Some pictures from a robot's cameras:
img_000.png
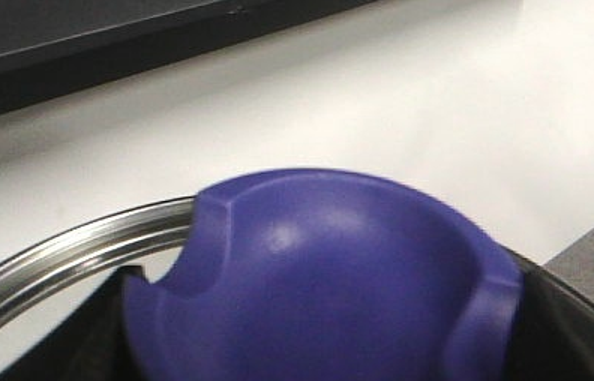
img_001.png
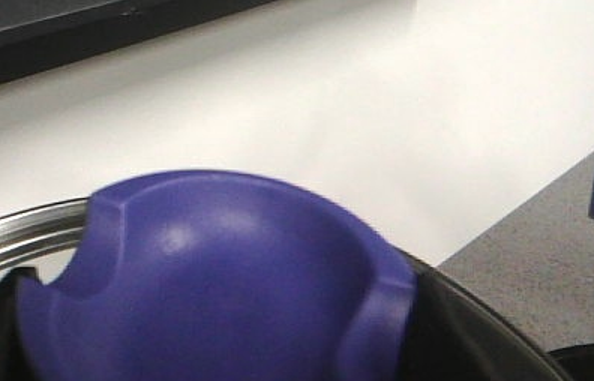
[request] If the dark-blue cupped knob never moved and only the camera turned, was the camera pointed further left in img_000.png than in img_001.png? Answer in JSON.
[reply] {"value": "yes"}
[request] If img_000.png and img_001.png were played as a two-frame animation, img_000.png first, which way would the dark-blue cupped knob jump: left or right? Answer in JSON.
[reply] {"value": "left"}
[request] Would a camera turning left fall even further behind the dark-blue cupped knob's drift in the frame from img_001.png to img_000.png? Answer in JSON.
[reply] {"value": "yes"}
